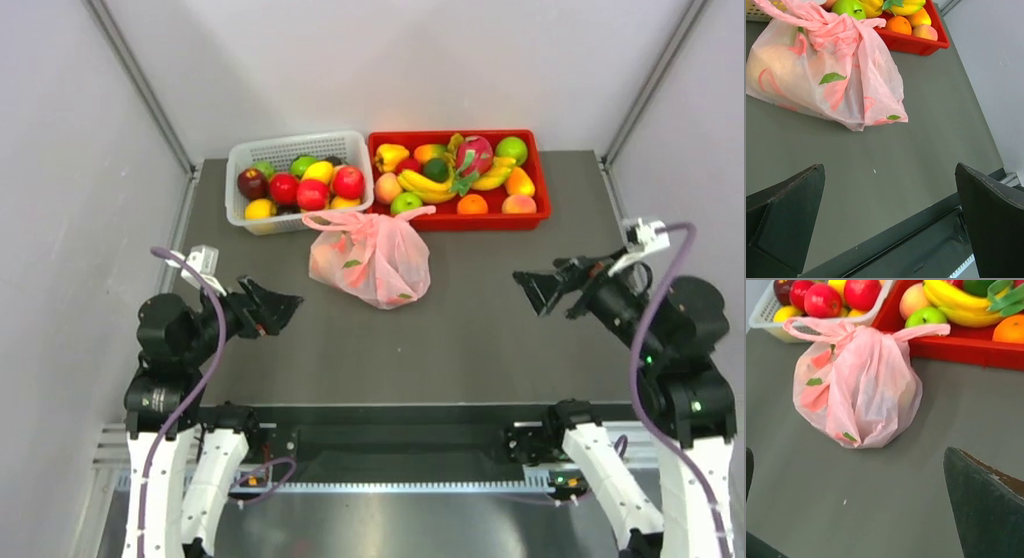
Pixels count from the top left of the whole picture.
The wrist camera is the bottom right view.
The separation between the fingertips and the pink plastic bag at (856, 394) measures 35.6 cm.
